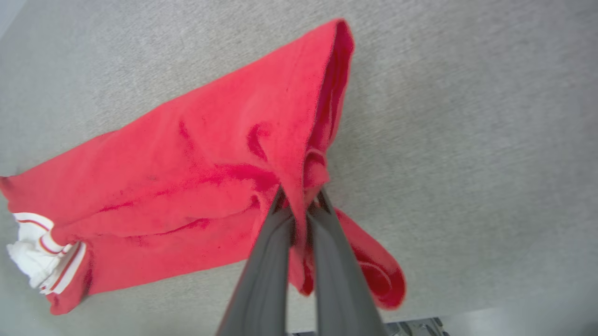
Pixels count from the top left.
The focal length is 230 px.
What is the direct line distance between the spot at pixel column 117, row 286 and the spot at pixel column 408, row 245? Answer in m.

~0.295 metres

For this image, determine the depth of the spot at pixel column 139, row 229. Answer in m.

Roughly 0.198 metres.

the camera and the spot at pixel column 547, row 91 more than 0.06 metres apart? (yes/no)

yes

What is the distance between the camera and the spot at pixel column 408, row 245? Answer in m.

That's 0.146 metres.

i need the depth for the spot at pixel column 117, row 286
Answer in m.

0.237 metres from the camera.

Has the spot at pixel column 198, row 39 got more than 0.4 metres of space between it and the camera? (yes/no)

no

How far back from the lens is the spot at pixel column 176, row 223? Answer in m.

The camera is 0.185 metres from the spot at pixel column 176, row 223.

